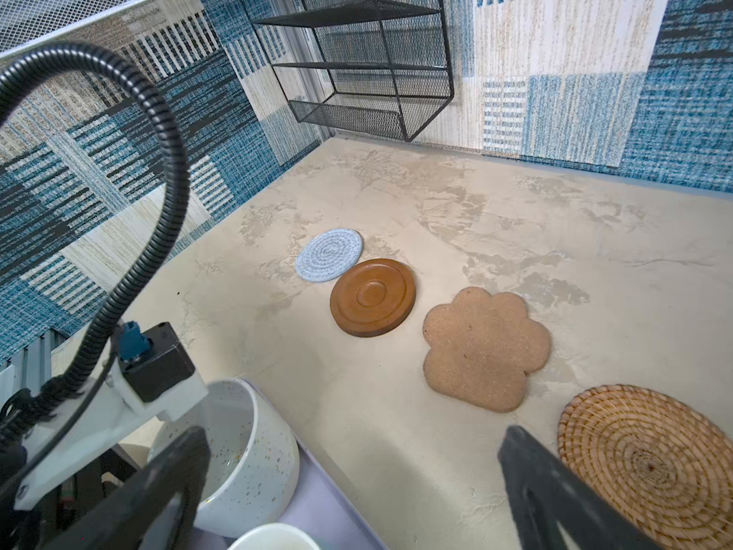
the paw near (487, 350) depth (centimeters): 30.5
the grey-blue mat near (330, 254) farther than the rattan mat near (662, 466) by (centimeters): 24.4
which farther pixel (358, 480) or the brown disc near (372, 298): brown disc near (372, 298)
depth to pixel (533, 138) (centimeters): 48.8
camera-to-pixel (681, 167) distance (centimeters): 39.0
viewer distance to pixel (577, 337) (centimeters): 29.5
